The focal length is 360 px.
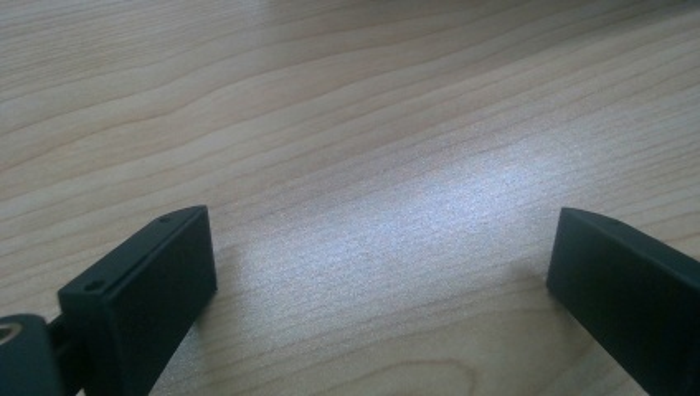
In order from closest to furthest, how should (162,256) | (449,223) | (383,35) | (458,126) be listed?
(162,256), (449,223), (458,126), (383,35)

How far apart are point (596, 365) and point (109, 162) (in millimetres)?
191

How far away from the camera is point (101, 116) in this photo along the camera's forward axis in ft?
0.522

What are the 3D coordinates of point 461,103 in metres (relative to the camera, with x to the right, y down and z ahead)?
(0.050, -0.043, 0.161)

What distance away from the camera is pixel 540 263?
0.411 feet

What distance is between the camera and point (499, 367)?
0.110 m

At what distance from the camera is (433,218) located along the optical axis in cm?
13.4

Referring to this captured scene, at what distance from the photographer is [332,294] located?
12.1cm

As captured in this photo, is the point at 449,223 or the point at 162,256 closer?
the point at 162,256

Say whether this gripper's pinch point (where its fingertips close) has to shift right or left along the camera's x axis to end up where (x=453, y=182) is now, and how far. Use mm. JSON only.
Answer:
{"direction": "right", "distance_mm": 31}

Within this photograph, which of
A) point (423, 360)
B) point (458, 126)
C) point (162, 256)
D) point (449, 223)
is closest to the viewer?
point (162, 256)

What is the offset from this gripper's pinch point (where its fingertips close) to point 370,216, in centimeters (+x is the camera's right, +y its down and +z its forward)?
(-0.2, -0.1, 2.1)

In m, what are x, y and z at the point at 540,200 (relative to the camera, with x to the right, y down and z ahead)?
(0.073, 0.001, 0.137)

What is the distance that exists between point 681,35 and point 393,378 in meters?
0.218

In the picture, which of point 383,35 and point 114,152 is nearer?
point 114,152

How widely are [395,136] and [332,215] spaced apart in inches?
1.77

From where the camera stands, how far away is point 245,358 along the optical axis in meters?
0.112

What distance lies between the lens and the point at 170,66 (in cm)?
17.3

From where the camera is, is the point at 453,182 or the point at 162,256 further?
the point at 453,182

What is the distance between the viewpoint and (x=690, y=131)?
15.2cm

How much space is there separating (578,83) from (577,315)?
0.411ft

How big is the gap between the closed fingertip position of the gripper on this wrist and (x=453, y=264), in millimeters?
33

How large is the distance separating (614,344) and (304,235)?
0.307 ft

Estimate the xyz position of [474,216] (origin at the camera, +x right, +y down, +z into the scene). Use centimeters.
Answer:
(4.7, 0.7, 13.4)

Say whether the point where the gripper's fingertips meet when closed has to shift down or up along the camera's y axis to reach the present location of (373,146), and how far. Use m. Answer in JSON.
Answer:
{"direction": "up", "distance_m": 0.029}

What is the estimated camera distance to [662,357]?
0.217 ft
